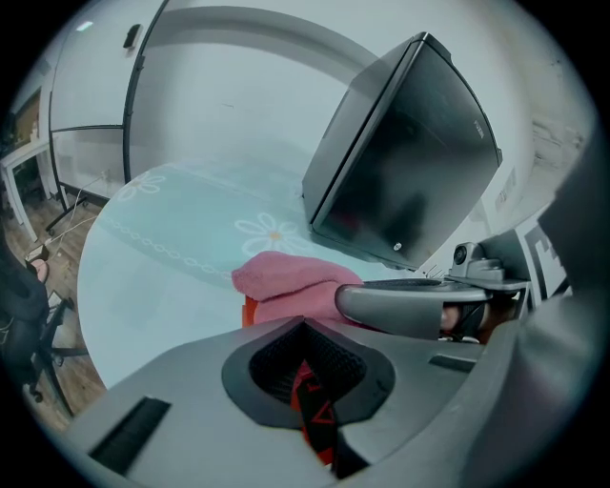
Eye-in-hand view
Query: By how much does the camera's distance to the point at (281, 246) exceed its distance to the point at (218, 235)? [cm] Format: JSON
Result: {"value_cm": 4.8}
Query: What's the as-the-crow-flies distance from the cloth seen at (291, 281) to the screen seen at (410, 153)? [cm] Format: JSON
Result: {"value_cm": 27.6}
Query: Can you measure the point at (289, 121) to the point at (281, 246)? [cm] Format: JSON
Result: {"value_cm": 70.0}
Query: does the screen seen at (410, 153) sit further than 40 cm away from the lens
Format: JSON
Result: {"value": false}
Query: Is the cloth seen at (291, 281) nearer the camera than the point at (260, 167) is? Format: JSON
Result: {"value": true}
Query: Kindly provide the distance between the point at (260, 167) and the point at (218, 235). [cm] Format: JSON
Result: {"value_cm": 49.8}
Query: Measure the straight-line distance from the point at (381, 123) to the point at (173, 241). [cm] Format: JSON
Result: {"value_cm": 35.7}
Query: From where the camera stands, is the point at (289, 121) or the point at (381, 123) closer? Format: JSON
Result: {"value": "point at (381, 123)"}
